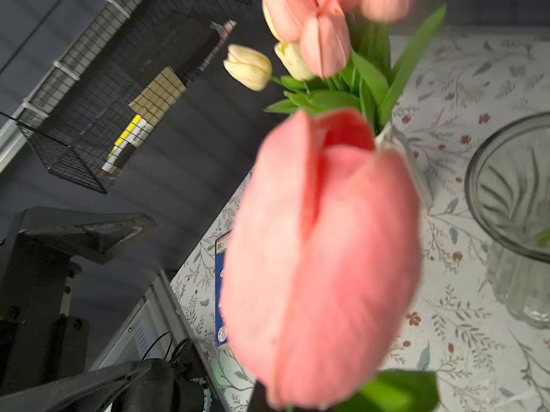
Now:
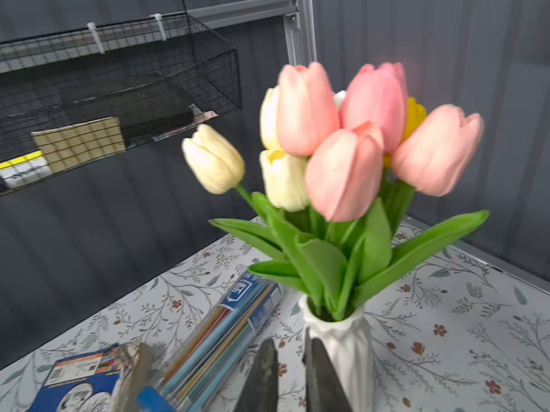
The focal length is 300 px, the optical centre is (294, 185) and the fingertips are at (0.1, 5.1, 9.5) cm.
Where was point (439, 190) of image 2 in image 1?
[400, 13]
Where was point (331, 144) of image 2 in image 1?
[306, 30]
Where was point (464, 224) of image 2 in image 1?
[428, 29]
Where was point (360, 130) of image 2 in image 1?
[325, 5]
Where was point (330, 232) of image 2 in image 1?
[339, 83]
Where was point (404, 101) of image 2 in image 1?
out of view
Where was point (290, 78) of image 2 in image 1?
out of view
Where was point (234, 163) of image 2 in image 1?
[262, 62]
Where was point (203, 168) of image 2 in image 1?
[244, 76]
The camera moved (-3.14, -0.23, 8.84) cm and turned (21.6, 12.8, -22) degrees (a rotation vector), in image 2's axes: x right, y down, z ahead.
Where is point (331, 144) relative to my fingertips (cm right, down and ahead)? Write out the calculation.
Same point in image 1: (306, 30)
Lens distortion: small, but non-square pixels can throw off triangulation
Depth ≈ 13.1 cm
Right of the camera = (x - centre x) · depth / focal length = (331 - 294) · 13.1 / 300 = 1.6 cm
Down from the camera = (y - centre y) · depth / focal length = (144 - 185) · 13.1 / 300 = -1.8 cm
From the fingertips = (right, down, depth) - fingertips = (1.6, -1.8, 13.1) - (0.1, 5.1, 9.5) = (1.5, -6.9, 3.6) cm
Between the fingers? no
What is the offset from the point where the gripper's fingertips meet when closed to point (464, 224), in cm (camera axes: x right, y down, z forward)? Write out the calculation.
Same point in image 1: (428, 29)
Lens distortion: small
With the camera's turn undone = (428, 29) rotated by (-21.6, -12.8, 22) degrees = (368, 197)
Parallax in x = 368 - 464 = -96 px
Pixels from centre = 368 - 294 = 74 px
Depth = (focal length · move right - pixels from centre · move ahead) / parallax = (300 · (-3.14) - 74 · 8.84) / (-96) = (-942 - 654.16) / (-96) = -1596.16 / (-96) = 16.6 cm
Right of the camera ≈ 9.4 cm
Down from the camera ≈ 2.0 cm
From the fingertips = (right, down, depth) - fingertips = (9.4, 2.0, 16.6) - (0.1, 5.1, 9.5) = (9.3, -3.1, 7.1) cm
Between the fingers? no
